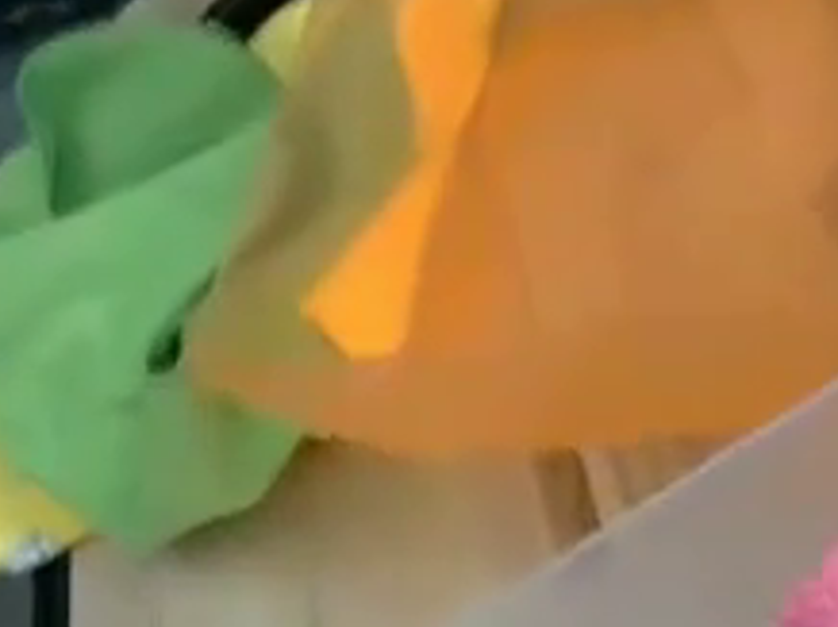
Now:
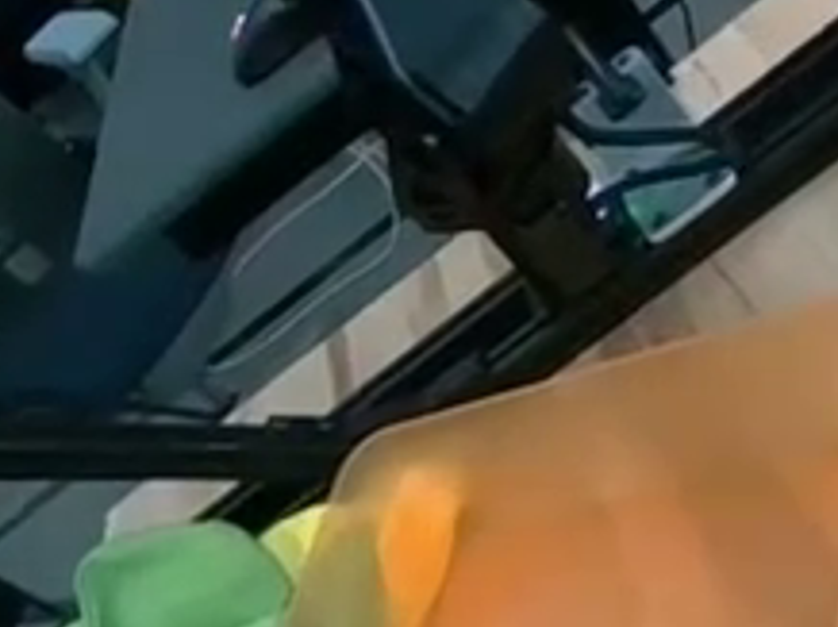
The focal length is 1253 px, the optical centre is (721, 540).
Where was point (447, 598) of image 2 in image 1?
[488, 104]
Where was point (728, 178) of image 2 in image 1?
out of view
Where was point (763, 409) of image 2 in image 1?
out of view
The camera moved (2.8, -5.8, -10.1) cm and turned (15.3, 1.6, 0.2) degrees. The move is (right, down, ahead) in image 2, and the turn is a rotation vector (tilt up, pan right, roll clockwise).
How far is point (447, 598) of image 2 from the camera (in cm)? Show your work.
In image 1: (488, 104)
Lens distortion: small
Without the rotation = (488, 104) rotated by (-15.3, -1.6, -0.2) degrees = (464, 454)
Disparity in y = 454 − 598 = -144 px
Pixels from centre = 454 − 540 = -86 px
Depth = (focal length × move down − pixels from centre × move ahead) / disparity = (1253 × (-5.8) − (-86) × (-10.1)) / (-144) = (-7267.4 − 868.6) / (-144) = -8136 / (-144) = 56.5 cm
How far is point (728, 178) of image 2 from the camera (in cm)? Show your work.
In image 1: out of view, so can't triangulate
Depth ≈ 59.3 cm
